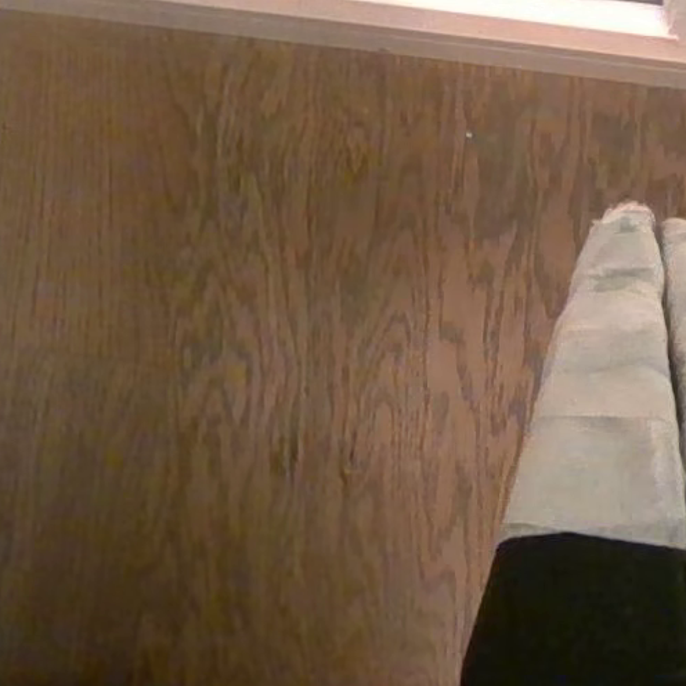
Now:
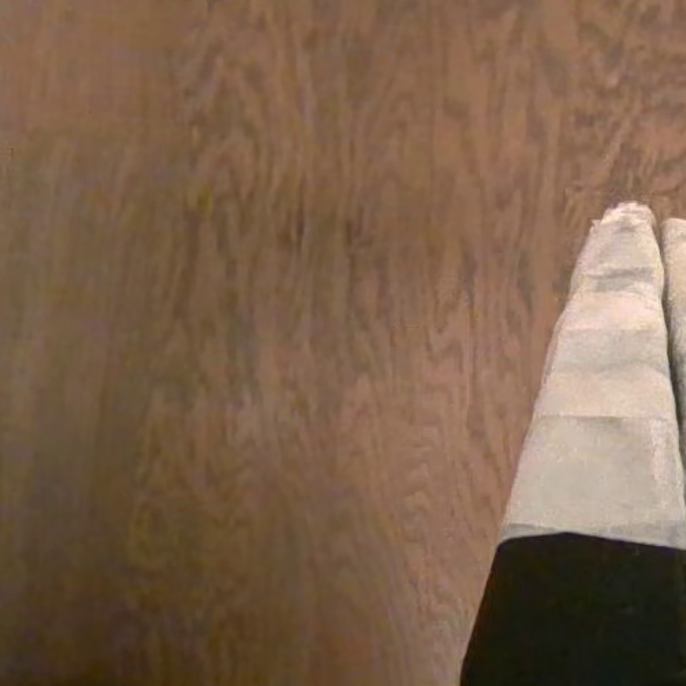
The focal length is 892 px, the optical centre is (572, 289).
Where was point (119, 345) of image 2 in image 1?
[103, 566]
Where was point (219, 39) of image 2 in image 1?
[209, 255]
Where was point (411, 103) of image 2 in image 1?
[404, 323]
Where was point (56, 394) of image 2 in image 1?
[37, 616]
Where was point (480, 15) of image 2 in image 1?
[476, 235]
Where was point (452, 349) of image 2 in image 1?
[442, 575]
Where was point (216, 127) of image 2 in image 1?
[205, 346]
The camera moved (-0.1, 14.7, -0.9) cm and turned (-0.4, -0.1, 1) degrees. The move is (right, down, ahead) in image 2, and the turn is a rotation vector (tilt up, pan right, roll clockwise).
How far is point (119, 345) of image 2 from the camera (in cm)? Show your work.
Match in image 1: (103, 566)
Lens distortion: small
With the camera's turn undone = (103, 566) rotated by (0.4, 0.1, -1) degrees = (111, 567)
Disparity in y = 567 - 345 = 222 px
Pixels from centre = 567 - 289 = 278 px
Depth = (focal length * move down - pixels from centre * move ahead) / disparity = (892 * 14.7 - 278 * (-0.9)) / 222 = (13112.4 - (-250.2)) / 222 = 13362.6 / 222 = 60.2 cm
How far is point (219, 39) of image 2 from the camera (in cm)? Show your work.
Match in image 1: (209, 255)
Lens distortion: small
With the camera's turn undone = (209, 255) rotated by (0.4, 0.1, -1) degrees = (210, 255)
Disparity in y = 255 - 39 = 216 px
Pixels from centre = 255 - 289 = -34 px
Depth = (focal length * move down - pixels from centre * move ahead) / disparity = (892 * 14.7 - (-34) * (-0.9)) / 216 = (13112.4 - 30.6) / 216 = 13081.8 / 216 = 60.6 cm
